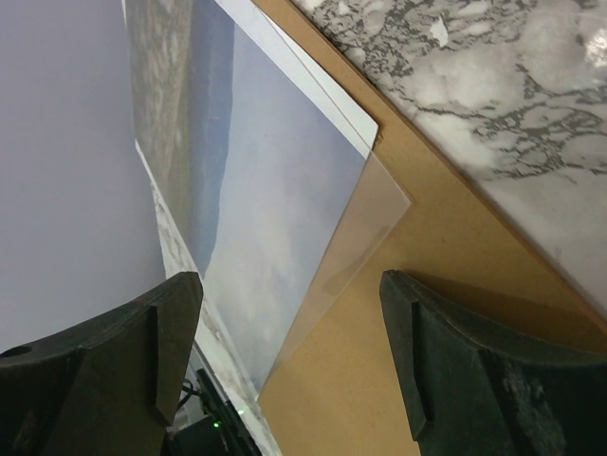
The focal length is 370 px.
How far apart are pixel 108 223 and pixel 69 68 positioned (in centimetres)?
22.4

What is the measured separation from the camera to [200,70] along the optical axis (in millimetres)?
275

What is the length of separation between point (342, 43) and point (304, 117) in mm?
40

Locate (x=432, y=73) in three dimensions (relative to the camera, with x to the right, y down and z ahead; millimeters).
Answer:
(42, -51, 121)

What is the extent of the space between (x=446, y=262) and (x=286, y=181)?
10.5 cm

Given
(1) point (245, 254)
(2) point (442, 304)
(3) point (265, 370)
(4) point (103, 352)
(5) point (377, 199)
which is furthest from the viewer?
(3) point (265, 370)

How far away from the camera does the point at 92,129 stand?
51.8 centimetres

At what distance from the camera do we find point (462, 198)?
0.12m

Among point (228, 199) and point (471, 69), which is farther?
point (228, 199)

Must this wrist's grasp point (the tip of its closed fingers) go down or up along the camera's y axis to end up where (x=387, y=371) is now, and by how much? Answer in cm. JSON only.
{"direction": "down", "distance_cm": 4.6}

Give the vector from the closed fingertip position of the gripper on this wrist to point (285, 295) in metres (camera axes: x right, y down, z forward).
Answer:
(-0.008, 0.023, 0.095)

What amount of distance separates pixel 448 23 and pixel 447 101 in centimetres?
2.3

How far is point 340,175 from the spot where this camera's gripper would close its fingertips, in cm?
5.3

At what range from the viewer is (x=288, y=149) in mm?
198

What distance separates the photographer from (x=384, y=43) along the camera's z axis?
0.440ft

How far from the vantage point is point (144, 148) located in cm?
49.7

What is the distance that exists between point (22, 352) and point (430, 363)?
3.55 inches

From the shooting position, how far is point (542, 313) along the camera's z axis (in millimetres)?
107

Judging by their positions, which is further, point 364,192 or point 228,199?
point 228,199

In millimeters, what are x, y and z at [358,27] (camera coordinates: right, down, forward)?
(20, -78, 143)

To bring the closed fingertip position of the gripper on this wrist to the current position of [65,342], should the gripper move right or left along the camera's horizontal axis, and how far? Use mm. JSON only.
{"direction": "left", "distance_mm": 45}

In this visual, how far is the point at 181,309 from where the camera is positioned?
0.407 ft

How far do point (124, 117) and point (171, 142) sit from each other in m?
0.21

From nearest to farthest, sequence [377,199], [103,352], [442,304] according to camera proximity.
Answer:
1. [103,352]
2. [442,304]
3. [377,199]

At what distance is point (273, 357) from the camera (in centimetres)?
28.5

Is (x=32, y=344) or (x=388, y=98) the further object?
(x=388, y=98)

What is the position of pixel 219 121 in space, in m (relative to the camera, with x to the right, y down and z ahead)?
(-0.062, -0.078, 0.265)
